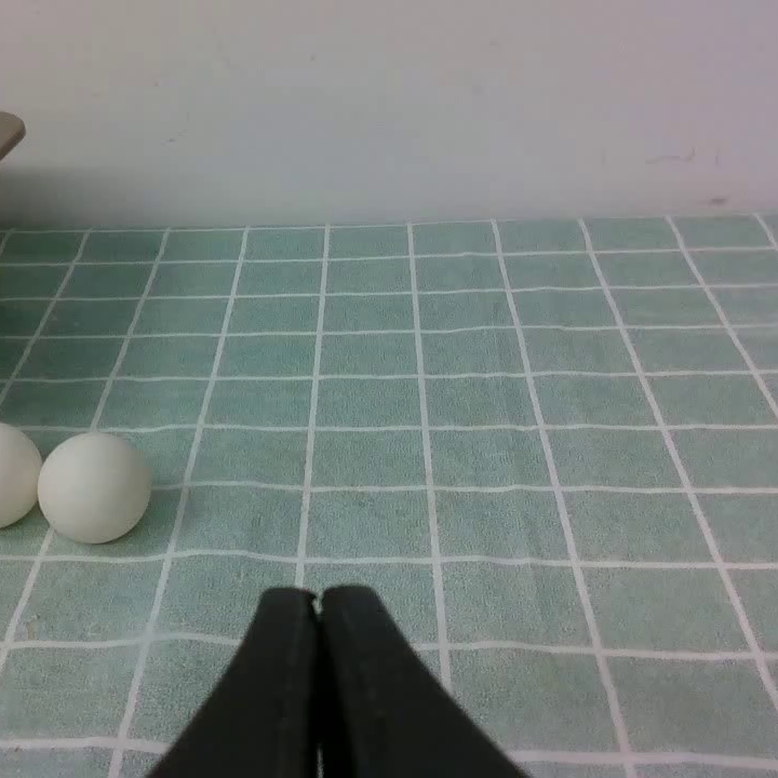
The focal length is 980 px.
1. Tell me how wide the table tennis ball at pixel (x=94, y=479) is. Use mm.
39 mm
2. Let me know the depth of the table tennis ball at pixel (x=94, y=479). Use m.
0.344 m
